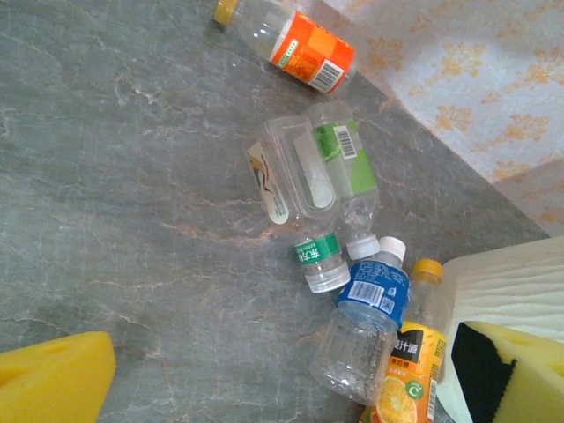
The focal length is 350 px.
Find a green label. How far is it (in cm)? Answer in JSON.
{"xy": [312, 251], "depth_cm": 31.2}
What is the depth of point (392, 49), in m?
0.440
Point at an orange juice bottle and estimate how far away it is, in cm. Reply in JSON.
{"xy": [408, 397], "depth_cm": 30.8}
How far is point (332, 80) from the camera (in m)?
0.375
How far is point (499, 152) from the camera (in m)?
0.522
